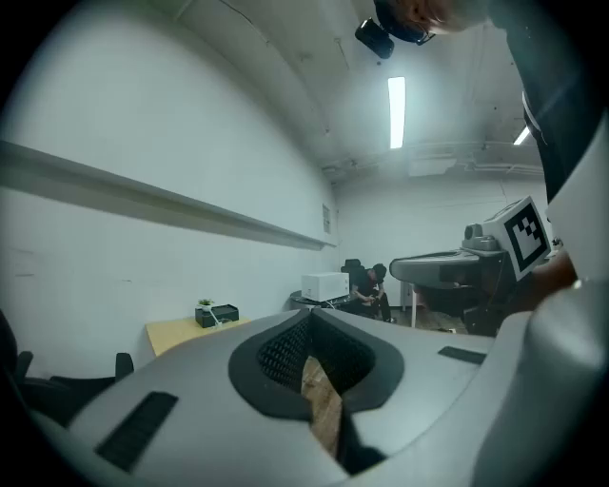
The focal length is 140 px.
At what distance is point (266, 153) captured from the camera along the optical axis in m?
1.331

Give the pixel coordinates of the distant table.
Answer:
(181,331)

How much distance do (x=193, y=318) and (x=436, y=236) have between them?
13.169 ft

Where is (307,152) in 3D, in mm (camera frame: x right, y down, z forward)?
(32, -1543, 2282)

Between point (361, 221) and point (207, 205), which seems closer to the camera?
point (207, 205)

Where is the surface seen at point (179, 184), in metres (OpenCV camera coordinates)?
(-0.712, -0.320, 0.623)

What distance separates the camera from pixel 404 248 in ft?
9.097

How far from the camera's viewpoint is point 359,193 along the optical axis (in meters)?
3.322

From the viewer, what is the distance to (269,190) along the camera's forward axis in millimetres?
1346

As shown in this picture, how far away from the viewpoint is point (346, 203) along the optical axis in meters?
3.433

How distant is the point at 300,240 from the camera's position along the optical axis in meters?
2.072

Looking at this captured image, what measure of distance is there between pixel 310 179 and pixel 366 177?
182.3 cm

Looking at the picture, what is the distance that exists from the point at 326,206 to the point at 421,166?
232.4 cm

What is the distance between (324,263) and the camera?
283.8 centimetres

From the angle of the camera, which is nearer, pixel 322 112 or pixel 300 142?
pixel 322 112

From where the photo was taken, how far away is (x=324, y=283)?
132.4 centimetres

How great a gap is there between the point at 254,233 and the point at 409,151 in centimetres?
309.1

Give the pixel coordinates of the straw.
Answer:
(216, 321)

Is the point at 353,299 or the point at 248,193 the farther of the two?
the point at 353,299
